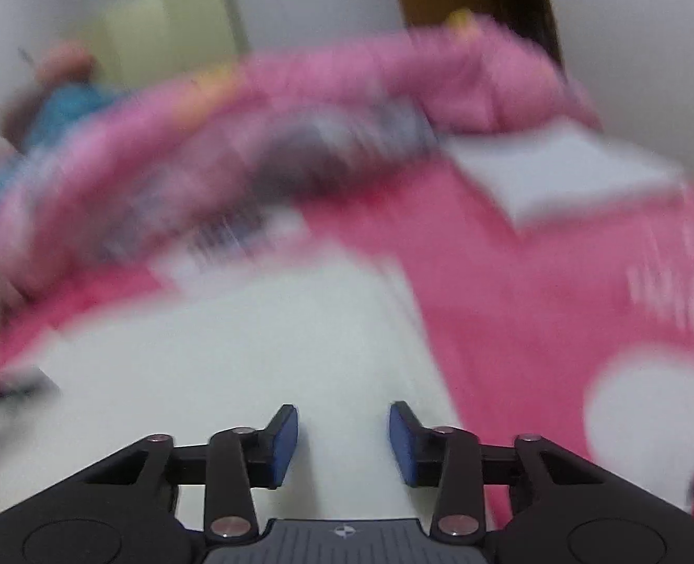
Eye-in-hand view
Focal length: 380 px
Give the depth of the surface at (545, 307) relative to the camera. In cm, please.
approx. 24.9 cm
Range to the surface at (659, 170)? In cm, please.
approx. 36.6 cm
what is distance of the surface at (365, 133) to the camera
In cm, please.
approx. 55.3 cm
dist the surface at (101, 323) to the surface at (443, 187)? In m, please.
approx. 0.495 m
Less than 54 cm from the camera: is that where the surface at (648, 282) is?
yes
